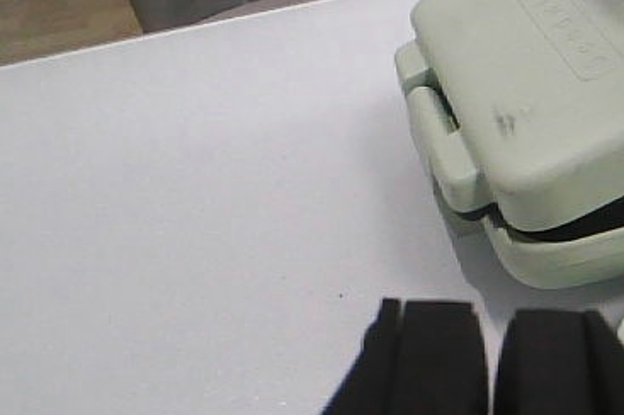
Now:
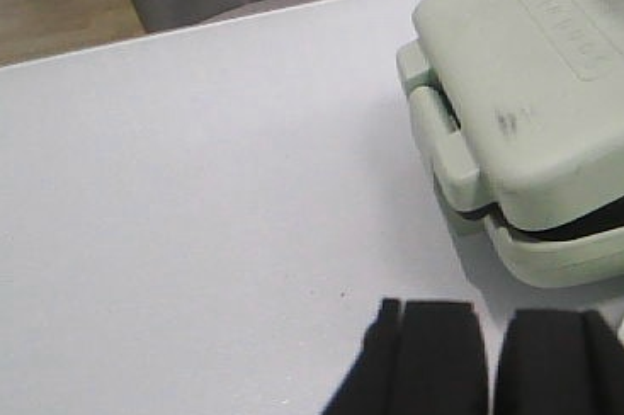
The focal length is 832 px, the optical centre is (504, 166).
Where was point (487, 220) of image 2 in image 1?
[486, 220]
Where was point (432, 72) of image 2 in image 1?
[431, 72]
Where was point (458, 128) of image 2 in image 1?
[456, 128]
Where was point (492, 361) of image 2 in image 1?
[492, 361]
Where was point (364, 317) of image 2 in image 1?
[364, 317]
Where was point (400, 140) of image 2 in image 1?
[399, 140]
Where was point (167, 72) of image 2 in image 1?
[165, 72]
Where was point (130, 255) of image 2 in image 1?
[127, 257]
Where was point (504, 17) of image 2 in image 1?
[502, 17]
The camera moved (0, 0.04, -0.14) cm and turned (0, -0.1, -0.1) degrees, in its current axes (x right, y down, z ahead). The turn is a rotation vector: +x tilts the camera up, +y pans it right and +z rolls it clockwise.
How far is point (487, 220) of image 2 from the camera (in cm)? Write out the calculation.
Same point in image 1: (486, 220)
Lens distortion: small
Without the rotation = (486, 220) rotated by (0, 0.1, 0.1) degrees = (487, 220)
Shift in x = 487 - 487 = 0 px, too small to triangulate
Estimated depth ~ 45.4 cm
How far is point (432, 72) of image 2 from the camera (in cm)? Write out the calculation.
Same point in image 1: (431, 72)
Lens distortion: small
Without the rotation = (431, 72) rotated by (0, 0.1, 0.1) degrees = (433, 72)
Shift in x = 433 - 432 = 1 px, too small to triangulate
Estimated depth ~ 54.3 cm
